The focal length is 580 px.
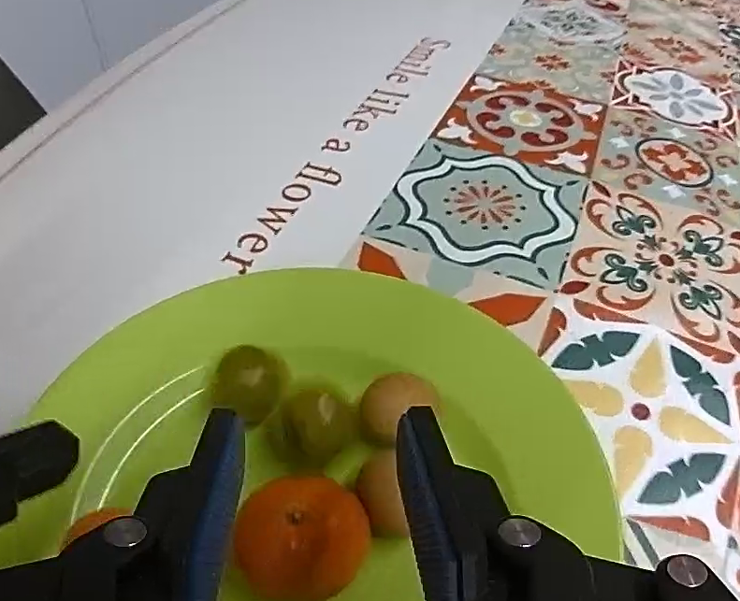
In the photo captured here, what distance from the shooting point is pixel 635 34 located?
42.8 centimetres

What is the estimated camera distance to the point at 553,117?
1.131 ft

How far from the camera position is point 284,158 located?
326 mm

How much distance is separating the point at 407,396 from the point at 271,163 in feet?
0.615

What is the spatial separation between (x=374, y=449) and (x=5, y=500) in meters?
0.125

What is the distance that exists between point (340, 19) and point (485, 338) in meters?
0.363

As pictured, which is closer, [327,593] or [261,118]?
[327,593]

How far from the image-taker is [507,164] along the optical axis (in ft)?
1.027

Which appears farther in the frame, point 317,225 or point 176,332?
point 317,225

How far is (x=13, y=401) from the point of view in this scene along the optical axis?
0.732 ft

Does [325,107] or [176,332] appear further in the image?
[325,107]

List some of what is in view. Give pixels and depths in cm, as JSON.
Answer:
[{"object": "central orange", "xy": [301, 536], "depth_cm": 15.1}]

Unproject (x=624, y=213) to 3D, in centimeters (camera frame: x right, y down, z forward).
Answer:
(13.6, -4.4, 28.3)

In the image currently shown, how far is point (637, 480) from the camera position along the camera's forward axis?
0.191 meters

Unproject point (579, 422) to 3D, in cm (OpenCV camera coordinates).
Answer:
(7.2, 4.2, 18.7)

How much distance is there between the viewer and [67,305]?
0.854 ft

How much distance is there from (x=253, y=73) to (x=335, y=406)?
30.5 cm

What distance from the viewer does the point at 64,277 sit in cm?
27.3
